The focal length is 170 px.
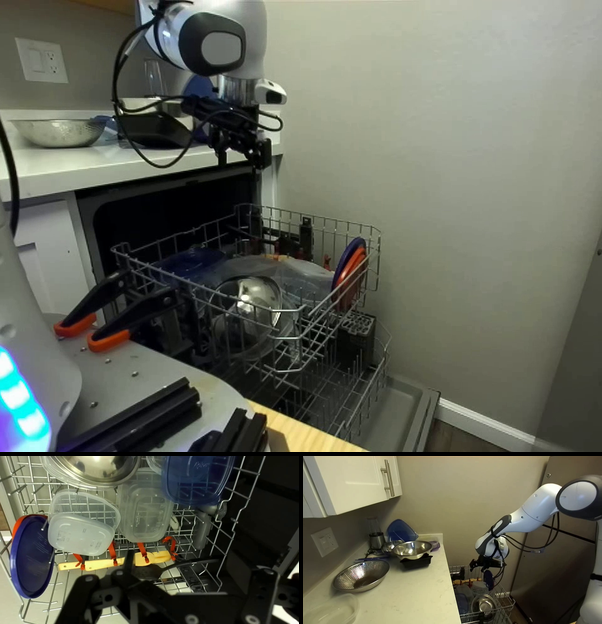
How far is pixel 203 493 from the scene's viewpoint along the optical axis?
397 mm

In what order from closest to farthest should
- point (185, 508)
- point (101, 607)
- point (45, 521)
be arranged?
point (101, 607) < point (45, 521) < point (185, 508)

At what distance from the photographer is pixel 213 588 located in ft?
1.717

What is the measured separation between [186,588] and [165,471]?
36.4 centimetres

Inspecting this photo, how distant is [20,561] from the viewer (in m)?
0.334

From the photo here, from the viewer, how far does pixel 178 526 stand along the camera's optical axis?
0.534 m

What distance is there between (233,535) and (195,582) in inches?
7.99

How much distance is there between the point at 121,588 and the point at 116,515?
13.04 inches

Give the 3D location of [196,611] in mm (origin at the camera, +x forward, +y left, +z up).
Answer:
(75, -20, -31)

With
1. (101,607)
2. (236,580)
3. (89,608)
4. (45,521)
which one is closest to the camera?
(89,608)

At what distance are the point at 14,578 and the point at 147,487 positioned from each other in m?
0.320

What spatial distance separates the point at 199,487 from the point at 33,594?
44.4 centimetres

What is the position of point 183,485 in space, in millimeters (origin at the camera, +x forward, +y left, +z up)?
(378, -72, 120)

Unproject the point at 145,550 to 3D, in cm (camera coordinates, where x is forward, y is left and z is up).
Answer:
(53.9, 1.7, -3.1)

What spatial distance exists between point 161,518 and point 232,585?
265mm

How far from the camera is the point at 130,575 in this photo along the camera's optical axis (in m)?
0.112

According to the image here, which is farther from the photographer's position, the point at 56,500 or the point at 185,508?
the point at 185,508

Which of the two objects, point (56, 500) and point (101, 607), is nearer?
point (101, 607)

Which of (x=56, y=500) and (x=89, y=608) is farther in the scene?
(x=56, y=500)

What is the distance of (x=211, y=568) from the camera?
533mm

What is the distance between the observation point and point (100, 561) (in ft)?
1.659

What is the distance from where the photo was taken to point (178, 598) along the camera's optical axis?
8.6 cm

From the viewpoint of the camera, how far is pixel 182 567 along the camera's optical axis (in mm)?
586
